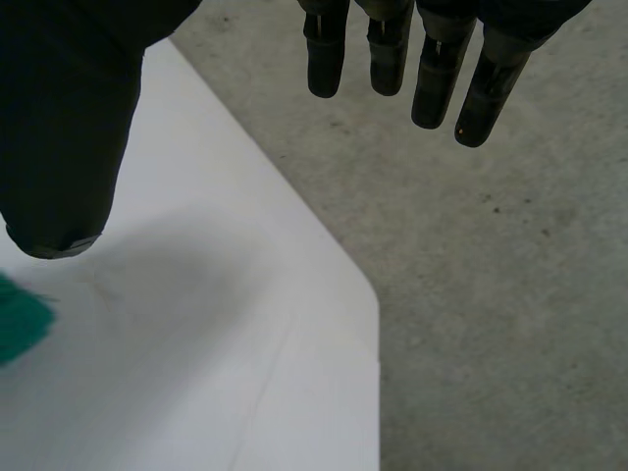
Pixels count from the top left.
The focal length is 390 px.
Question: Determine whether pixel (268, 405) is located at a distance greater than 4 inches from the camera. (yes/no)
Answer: yes

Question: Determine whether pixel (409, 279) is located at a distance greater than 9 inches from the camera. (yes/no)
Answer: yes

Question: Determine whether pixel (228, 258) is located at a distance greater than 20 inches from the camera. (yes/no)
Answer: no

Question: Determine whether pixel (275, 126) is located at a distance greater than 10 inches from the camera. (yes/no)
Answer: yes

